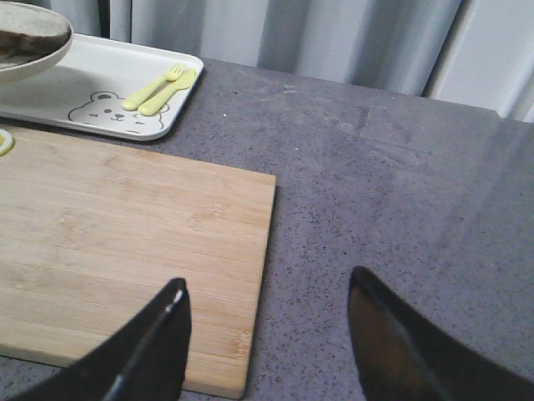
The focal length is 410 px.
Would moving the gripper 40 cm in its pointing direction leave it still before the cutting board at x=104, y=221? no
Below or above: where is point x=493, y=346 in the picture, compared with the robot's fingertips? below
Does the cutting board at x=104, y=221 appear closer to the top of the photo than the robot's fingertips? yes
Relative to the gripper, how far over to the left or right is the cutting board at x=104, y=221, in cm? 14.5 cm left
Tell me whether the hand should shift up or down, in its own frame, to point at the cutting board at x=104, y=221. down
